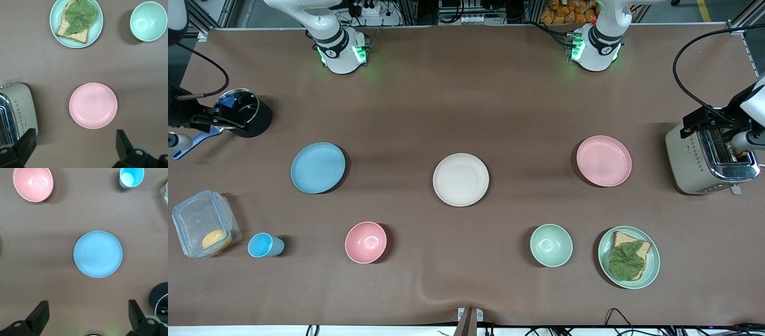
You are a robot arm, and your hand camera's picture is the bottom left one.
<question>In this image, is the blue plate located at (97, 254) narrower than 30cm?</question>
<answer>Yes.</answer>
